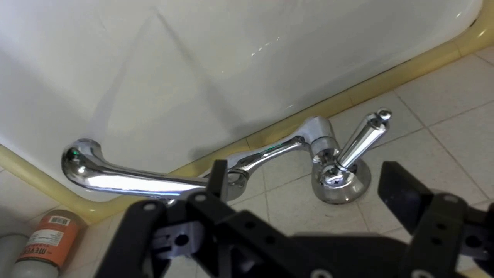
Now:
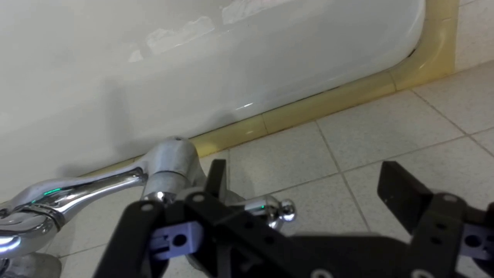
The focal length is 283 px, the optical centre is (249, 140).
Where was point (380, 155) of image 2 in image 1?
[457, 110]
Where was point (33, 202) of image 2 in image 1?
[233, 167]
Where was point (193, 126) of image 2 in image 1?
[290, 106]
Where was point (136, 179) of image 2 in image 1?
[298, 144]
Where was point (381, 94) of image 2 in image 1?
[448, 61]
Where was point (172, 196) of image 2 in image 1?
[334, 150]
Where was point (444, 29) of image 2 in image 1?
out of view
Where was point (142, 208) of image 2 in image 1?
on the gripper
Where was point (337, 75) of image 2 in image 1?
[408, 50]
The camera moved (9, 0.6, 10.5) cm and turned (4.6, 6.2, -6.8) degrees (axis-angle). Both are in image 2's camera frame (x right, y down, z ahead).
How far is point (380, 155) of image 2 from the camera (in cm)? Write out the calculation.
Match in image 1: (457, 110)
Lens distortion: small
With the camera's turn undone = (457, 110) rotated by (-4.6, -6.2, 6.8) degrees = (413, 155)
Parallax in x = 413 - 380 = 33 px
Pixels from centre = 413 - 249 = 164 px
Depth = (focal length · move right - pixels from centre · move ahead) / parallax = (283 · 9 - 164 · 10.5) / 33 = (2547 - 1722) / 33 = 825 / 33 = 25.0 cm
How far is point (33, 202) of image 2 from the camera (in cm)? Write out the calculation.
Match in image 1: (233, 167)
Lens distortion: small
With the camera's turn undone = (233, 167) rotated by (-4.6, -6.2, 6.8) degrees = (197, 187)
Parallax in x = 197 - 33 = 164 px
Pixels from centre = 197 - 249 = -52 px
Depth = (focal length · move right - pixels from centre · move ahead) / parallax = (283 · 9 - (-52) · 10.5) / 164 = (2547 - (-546)) / 164 = 3093 / 164 = 18.9 cm
